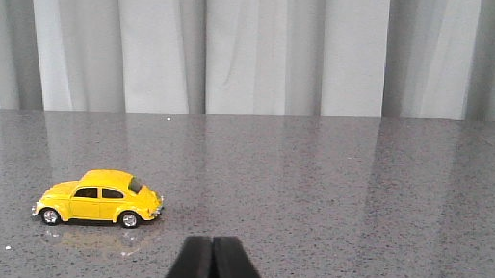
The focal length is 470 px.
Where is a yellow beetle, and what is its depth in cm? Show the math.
Location: (106, 195)
Edges: (43, 195), (162, 200)
Span in the image = sqrt((162 - 43)**2 + (200 - 195)**2) = 119 px
True span ~ 10.3 cm
Depth = focal length * true span / span in the image = 470 * 10.3 / 119 = 40.7 cm
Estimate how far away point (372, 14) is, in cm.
68.7
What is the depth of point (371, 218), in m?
0.430
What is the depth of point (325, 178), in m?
0.514
